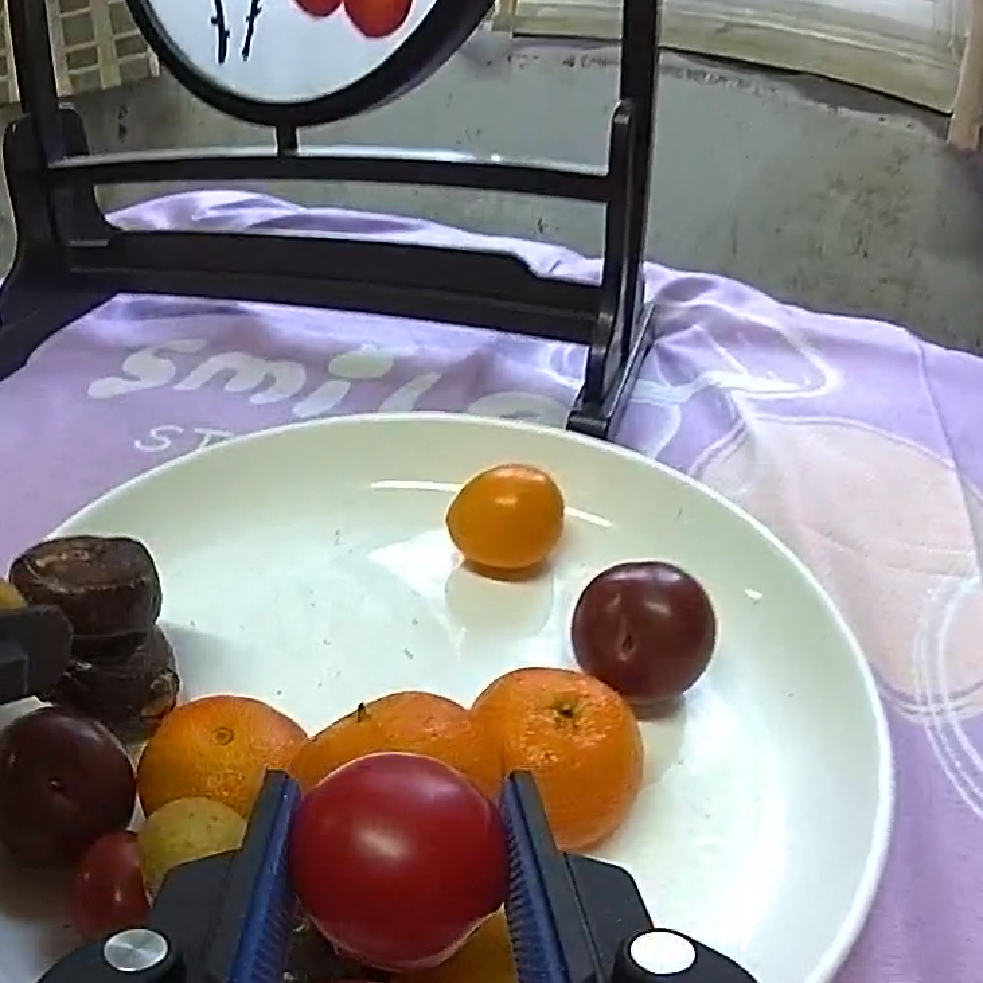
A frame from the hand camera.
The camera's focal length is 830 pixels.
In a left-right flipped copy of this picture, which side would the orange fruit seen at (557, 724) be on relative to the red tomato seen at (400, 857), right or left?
left
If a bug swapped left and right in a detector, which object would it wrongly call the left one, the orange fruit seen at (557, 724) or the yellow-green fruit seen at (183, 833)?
the orange fruit
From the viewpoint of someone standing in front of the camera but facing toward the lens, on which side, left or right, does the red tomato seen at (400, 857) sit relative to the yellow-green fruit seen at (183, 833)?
left
